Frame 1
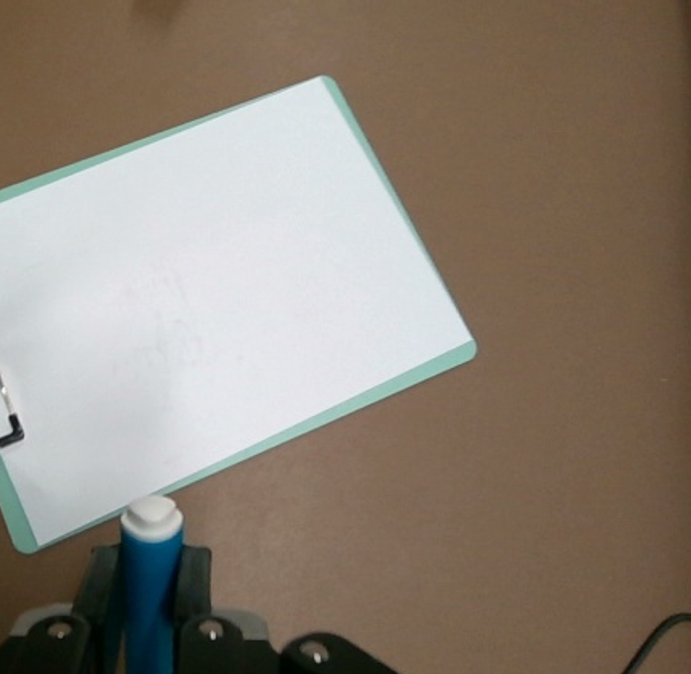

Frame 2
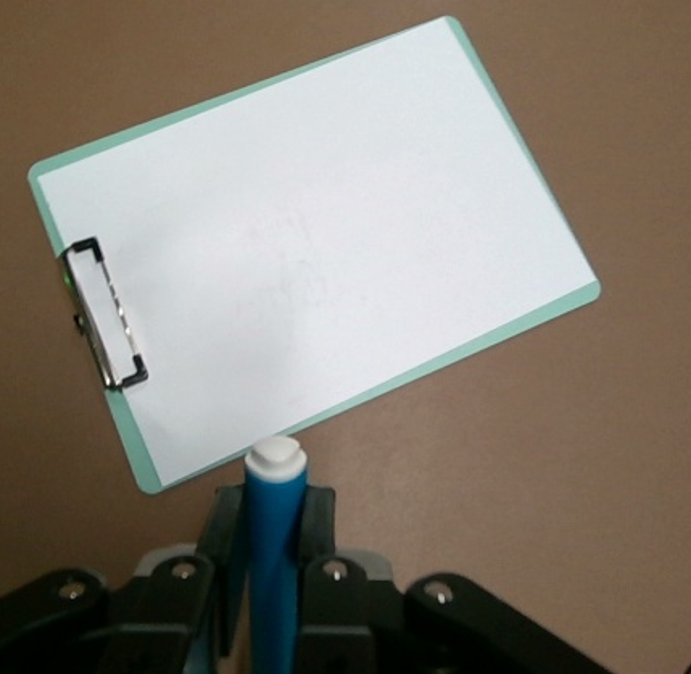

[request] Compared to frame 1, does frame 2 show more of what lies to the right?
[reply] no
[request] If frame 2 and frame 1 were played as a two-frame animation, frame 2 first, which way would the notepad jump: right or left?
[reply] left
